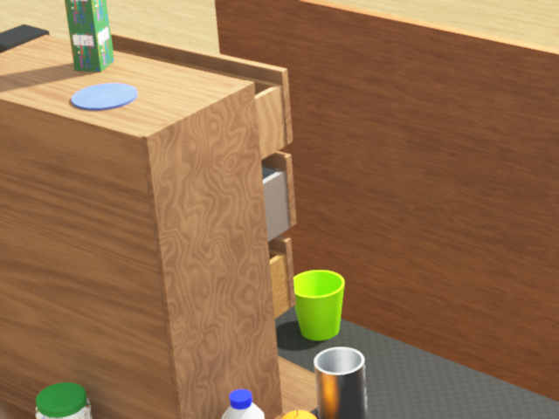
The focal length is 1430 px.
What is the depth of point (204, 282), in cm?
190.3
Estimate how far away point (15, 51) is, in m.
2.070
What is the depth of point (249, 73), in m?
2.004
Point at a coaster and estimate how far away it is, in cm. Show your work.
Location: (104, 97)
Endpoints: (71, 101), (136, 92)
Size in pixels = sqrt((136 - 71)^2 + (101 - 92)^2) = 66 px
True size: about 8.5 cm
Depth = focal length * true size / size in pixels = 1430 * 8.5 / 66 = 184.2 cm
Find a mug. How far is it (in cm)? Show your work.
Location: (341, 384)
Endpoints: (316, 385), (364, 382)
Size in pixels = sqrt((364 - 316)^2 + (385 - 382)^2) = 48 px
True size: about 6.8 cm
Depth = focal length * true size / size in pixels = 1430 * 6.8 / 48 = 202.6 cm
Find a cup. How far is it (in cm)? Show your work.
Location: (319, 304)
Endpoints: (319, 271), (319, 340)
Size in pixels = 340 - 271 = 69 px
True size: about 11.4 cm
Depth = focal length * true size / size in pixels = 1430 * 11.4 / 69 = 236.3 cm
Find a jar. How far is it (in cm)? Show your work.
Location: (63, 402)
Endpoints: (36, 400), (88, 400)
Size in pixels = 88 - 36 = 52 px
True size: about 7.3 cm
Depth = focal length * true size / size in pixels = 1430 * 7.3 / 52 = 200.8 cm
